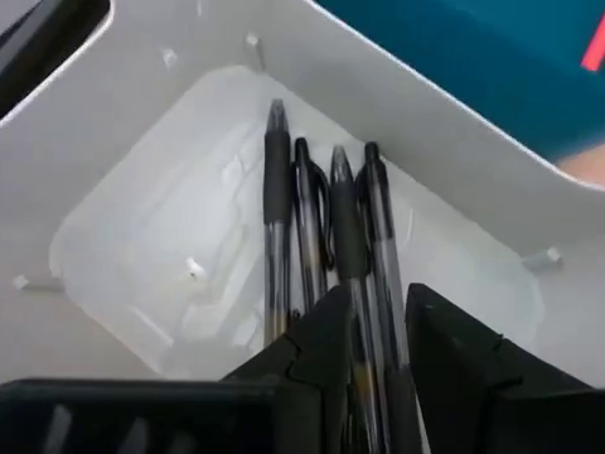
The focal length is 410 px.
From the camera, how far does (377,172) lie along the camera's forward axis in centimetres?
16.6

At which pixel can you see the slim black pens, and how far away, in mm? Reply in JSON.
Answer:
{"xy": [309, 227], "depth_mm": 160}

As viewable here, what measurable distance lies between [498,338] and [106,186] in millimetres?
157

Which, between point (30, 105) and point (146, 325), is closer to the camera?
point (30, 105)

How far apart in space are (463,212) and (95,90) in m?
0.147

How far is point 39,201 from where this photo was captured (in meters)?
0.153

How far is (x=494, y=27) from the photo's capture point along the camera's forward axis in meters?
0.115

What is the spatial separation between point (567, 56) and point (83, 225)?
0.228 m

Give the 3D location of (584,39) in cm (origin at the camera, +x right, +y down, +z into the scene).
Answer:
(13.6, -9.1, 18.5)

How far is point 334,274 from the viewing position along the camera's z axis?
0.526ft

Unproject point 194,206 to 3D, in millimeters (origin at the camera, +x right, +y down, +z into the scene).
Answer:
(-43, -8, 170)

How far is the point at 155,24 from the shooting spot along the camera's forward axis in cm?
15.5

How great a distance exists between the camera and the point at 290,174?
0.166 meters

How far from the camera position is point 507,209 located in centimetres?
14.4

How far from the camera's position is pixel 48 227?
0.162 metres

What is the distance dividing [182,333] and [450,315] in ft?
0.359

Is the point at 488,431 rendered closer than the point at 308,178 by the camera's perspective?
Yes

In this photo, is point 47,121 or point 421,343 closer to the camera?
point 421,343
